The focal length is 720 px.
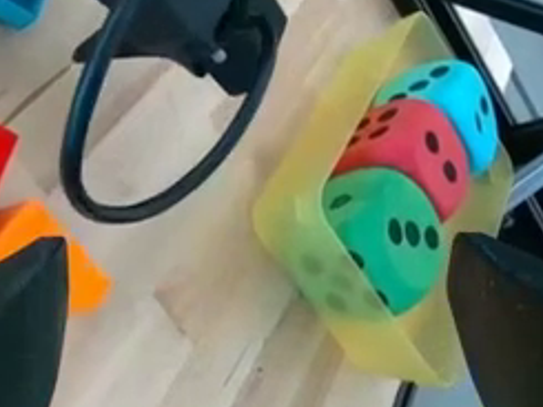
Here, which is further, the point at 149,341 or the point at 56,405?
the point at 149,341

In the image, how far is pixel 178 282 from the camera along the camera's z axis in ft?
1.45

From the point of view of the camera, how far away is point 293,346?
51.1cm

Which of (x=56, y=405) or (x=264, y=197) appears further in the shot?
(x=264, y=197)

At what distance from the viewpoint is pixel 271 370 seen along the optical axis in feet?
1.61

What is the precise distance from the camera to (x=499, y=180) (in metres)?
0.66

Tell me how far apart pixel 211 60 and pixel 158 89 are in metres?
0.12

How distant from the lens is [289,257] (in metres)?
0.50

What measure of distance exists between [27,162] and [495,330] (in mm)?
320

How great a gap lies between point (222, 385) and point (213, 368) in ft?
0.04

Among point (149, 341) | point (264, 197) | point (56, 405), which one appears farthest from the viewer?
point (264, 197)

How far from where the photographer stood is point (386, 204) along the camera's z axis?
0.49 metres

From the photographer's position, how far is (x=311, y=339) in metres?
0.53

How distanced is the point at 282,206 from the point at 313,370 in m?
0.13

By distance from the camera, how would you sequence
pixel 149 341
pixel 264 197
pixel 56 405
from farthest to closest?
1. pixel 264 197
2. pixel 149 341
3. pixel 56 405

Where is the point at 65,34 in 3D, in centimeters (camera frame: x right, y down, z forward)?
(-12.1, -9.9, 40.5)

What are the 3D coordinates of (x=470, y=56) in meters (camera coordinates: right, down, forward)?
(0.210, -0.157, 0.774)

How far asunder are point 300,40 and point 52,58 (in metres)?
0.24

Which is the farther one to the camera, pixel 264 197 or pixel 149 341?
pixel 264 197

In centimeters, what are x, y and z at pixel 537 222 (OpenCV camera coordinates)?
(29.2, 1.9, 83.3)

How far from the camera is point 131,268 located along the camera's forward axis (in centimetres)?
41.6

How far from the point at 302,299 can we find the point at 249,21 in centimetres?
24.4

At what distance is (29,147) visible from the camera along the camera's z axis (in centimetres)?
37.6
